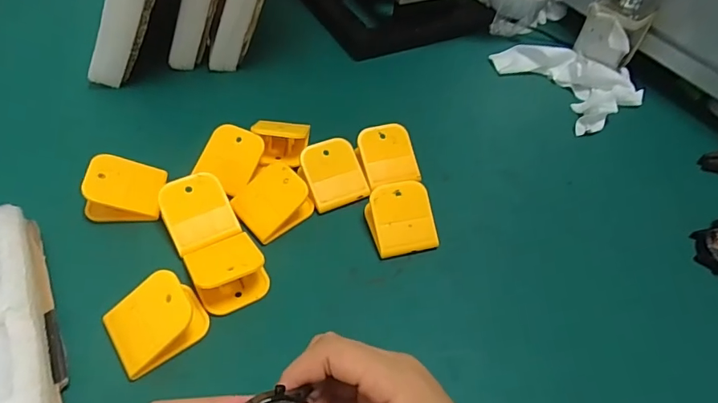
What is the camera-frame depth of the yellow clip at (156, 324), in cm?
29.6
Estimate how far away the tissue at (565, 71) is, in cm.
51.6
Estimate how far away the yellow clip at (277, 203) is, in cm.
36.5
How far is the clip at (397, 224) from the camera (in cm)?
36.2
